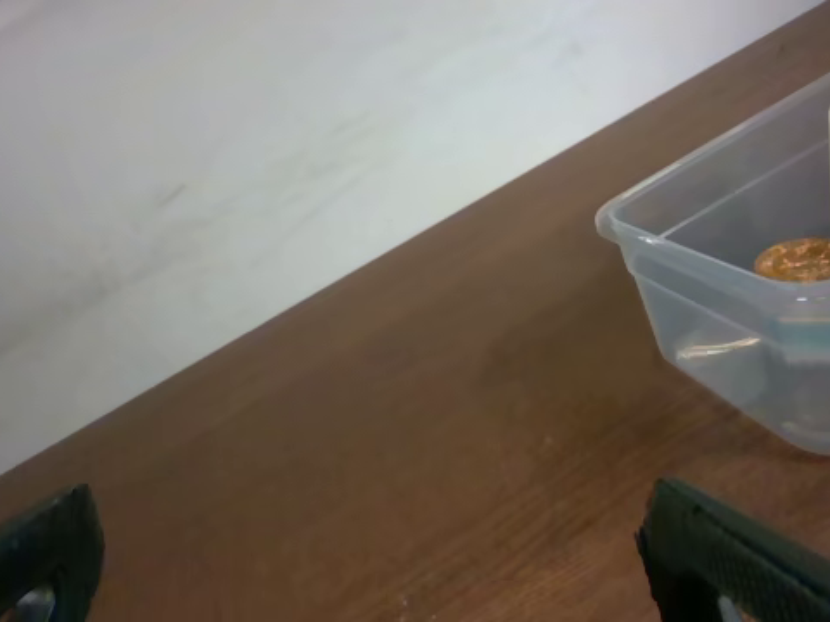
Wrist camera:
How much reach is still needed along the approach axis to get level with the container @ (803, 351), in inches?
I'd say 4.4 inches.
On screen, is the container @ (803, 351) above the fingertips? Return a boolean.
True.
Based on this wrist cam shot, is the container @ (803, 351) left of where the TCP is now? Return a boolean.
False
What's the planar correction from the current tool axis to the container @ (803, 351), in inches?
It's 6.4 inches right and 1.3 inches down.
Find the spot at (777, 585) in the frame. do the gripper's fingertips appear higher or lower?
In the frame, the gripper's fingertips appear higher than the spot at (777, 585).
